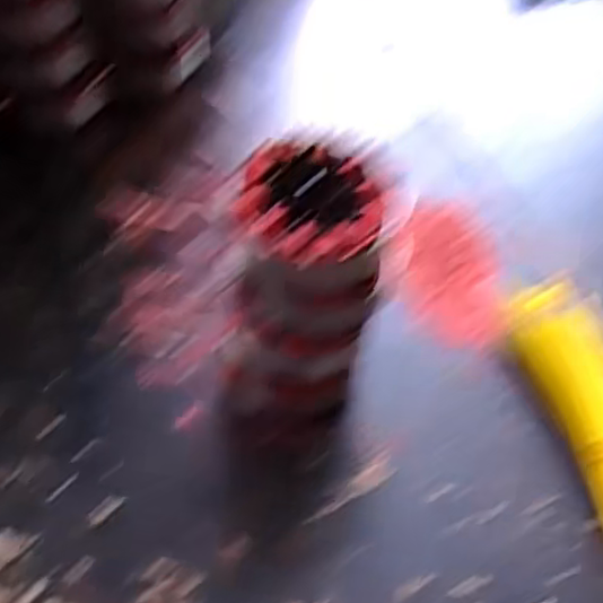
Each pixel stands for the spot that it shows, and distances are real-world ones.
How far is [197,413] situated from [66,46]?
34.4 cm

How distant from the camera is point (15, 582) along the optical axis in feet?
1.35

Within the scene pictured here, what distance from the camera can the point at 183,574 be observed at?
0.42 meters

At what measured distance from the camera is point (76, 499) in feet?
1.47

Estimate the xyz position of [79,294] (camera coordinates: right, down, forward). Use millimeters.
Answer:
(-165, -3, 572)

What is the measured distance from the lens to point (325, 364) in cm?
47.6

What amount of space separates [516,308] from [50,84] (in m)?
0.41

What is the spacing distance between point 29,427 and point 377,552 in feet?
0.76

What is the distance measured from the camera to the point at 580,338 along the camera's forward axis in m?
0.50

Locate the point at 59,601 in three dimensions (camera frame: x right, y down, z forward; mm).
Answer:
(-134, 166, 404)

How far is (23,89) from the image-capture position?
2.133 feet

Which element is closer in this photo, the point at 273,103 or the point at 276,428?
the point at 276,428

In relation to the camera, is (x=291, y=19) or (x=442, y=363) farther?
(x=291, y=19)

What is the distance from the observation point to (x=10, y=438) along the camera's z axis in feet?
1.57

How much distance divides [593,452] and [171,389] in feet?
0.86

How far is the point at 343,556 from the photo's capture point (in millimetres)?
430

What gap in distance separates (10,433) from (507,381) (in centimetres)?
32.1

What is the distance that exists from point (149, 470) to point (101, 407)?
2.30 inches

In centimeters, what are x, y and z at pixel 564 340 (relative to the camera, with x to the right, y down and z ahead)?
(16.3, 2.7, 49.7)

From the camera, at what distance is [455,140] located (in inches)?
26.57

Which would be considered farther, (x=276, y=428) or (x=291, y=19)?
(x=291, y=19)
